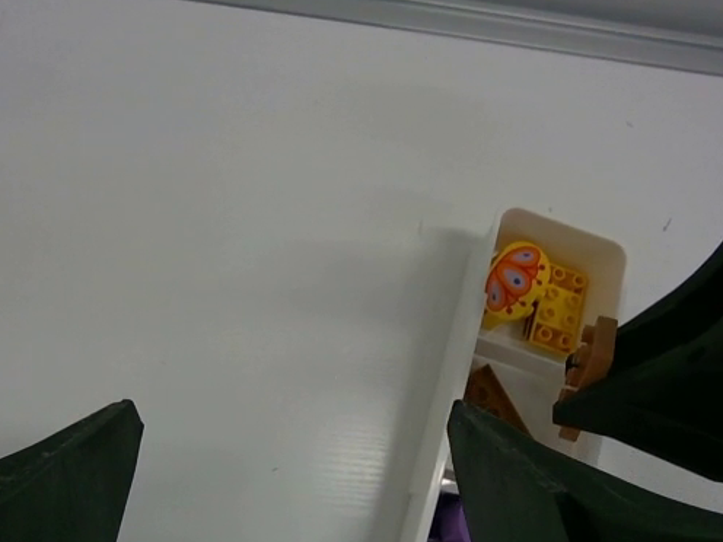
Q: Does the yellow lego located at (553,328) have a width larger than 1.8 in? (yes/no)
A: no
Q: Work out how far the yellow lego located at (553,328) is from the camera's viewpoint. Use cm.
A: 40.6 cm or so.
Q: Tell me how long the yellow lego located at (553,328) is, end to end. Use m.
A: 0.063 m or so.
